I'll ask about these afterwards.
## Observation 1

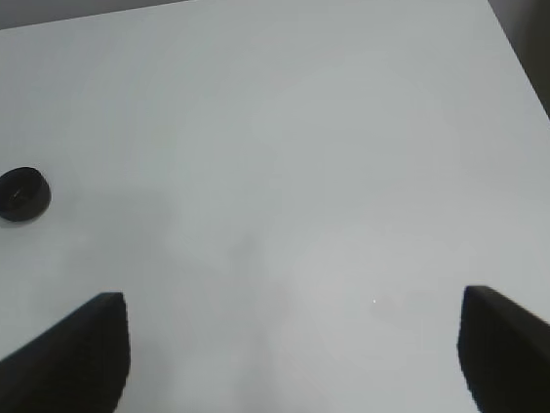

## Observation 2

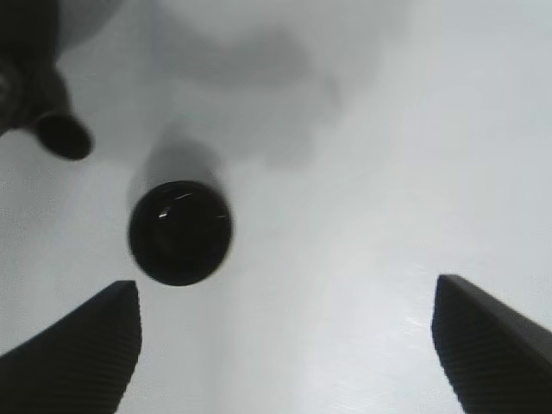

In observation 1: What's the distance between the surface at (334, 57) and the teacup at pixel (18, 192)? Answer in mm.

361 millimetres.

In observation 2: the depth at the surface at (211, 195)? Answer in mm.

250 millimetres.

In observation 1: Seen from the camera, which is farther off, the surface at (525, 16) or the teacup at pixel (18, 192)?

The surface at (525, 16).

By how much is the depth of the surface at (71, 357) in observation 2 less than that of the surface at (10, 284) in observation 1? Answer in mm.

341 millimetres.

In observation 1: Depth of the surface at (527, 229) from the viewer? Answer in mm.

408 millimetres.

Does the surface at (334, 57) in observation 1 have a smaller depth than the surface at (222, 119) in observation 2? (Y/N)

N.

